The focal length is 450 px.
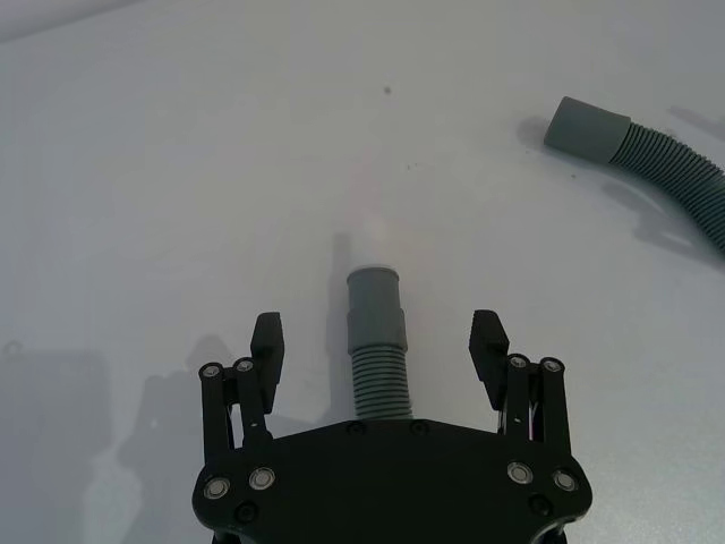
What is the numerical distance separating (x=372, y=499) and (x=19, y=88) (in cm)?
34.1

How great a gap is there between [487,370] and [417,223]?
12.5 centimetres

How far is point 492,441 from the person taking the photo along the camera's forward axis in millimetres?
105

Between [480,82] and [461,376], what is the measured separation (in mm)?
216

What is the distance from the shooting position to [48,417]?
0.644 ft

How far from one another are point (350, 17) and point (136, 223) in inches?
8.83

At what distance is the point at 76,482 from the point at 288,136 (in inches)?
8.30

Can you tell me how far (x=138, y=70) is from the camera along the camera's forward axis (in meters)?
0.296

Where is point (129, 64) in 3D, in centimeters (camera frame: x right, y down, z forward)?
(-15.7, -14.2, 29.9)

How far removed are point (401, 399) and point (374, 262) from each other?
85mm

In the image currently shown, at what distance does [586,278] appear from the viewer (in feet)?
0.817

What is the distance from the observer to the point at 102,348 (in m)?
0.211

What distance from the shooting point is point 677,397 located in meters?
0.217

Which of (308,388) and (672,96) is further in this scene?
(672,96)

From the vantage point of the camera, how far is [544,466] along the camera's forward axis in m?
0.100

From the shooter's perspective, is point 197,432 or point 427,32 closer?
point 197,432

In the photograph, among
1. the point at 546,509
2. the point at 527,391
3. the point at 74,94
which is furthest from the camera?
the point at 74,94

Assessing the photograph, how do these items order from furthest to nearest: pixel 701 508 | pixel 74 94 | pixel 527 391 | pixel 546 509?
1. pixel 74 94
2. pixel 701 508
3. pixel 527 391
4. pixel 546 509

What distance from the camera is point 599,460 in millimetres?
206

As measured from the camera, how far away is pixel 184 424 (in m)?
0.201

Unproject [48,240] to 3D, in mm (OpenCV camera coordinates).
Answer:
(-167, -18, 235)

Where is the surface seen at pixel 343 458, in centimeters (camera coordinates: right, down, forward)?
(-0.4, 4.1, 9.9)

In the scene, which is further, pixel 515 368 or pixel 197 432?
pixel 197 432
